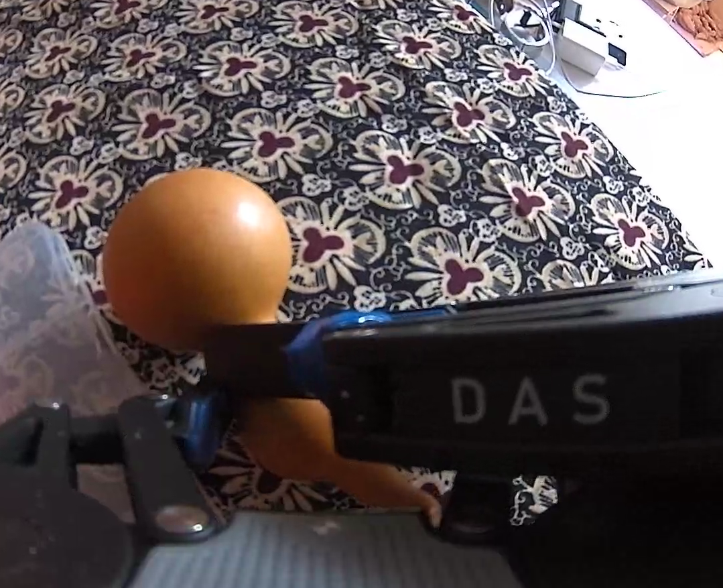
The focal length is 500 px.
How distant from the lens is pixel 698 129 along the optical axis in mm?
416

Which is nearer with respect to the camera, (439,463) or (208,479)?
(439,463)

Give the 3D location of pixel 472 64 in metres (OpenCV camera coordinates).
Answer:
(0.058, -0.115, 0.230)

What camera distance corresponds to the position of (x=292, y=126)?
0.663 ft

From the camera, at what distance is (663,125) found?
40.5 cm

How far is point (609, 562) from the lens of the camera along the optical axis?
0.053 metres

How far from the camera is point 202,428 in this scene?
10.9 cm

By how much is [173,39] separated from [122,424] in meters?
0.208

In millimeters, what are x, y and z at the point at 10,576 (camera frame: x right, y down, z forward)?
(-42, 37, 43)

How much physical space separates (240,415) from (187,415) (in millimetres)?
22

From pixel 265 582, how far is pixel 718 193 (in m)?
0.507

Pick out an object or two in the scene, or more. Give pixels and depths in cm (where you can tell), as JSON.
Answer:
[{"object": "flowered cloth", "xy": [113, 74], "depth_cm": 20.4}, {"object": "clear plastic container", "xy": [26, 335]}, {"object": "orange-brown gourd", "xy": [195, 255], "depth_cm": 11.7}]

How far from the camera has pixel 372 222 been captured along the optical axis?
18.9 cm

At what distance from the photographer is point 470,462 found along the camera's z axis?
67mm

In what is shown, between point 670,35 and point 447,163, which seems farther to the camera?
point 670,35

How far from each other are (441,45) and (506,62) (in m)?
0.036

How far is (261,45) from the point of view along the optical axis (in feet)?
0.716

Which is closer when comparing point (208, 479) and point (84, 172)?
point (208, 479)
